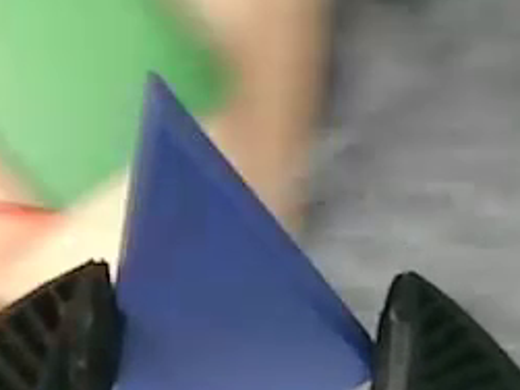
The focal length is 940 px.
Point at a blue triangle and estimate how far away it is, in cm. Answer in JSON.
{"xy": [243, 341], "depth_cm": 11.5}
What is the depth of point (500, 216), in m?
0.16
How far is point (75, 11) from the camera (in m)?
0.14
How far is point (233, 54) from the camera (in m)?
0.15
